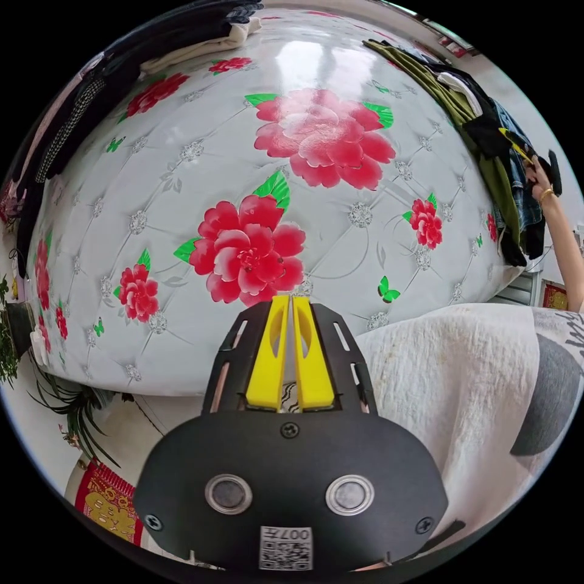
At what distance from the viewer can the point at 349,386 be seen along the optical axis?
63 millimetres

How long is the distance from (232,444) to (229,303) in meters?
0.158

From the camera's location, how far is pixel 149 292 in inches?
6.73

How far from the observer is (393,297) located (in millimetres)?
201

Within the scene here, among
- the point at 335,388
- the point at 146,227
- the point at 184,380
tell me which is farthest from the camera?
the point at 184,380

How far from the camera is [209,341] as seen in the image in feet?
0.607

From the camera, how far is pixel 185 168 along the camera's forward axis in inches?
6.01

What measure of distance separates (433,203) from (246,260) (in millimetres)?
285

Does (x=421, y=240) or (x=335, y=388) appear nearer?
(x=335, y=388)

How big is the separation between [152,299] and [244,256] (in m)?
0.132

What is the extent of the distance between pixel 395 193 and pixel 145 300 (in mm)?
353

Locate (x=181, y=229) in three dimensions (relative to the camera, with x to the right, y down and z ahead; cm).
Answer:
(-12.7, -7.2, 16.6)

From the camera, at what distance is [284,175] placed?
0.548ft

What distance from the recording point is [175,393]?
18.8 centimetres

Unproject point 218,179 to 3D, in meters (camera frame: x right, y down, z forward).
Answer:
(-0.083, -0.128, 0.160)

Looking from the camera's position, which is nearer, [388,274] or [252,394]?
[252,394]

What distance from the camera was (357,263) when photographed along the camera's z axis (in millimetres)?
191

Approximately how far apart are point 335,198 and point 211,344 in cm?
22.4

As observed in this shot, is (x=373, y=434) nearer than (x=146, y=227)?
Yes

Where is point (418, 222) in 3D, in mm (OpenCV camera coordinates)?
(176, -99, 191)

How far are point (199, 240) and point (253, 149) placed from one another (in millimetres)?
124

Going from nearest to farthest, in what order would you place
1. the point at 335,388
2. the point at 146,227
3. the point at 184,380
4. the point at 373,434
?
1. the point at 373,434
2. the point at 335,388
3. the point at 146,227
4. the point at 184,380

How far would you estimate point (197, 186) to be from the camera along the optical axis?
0.521 ft
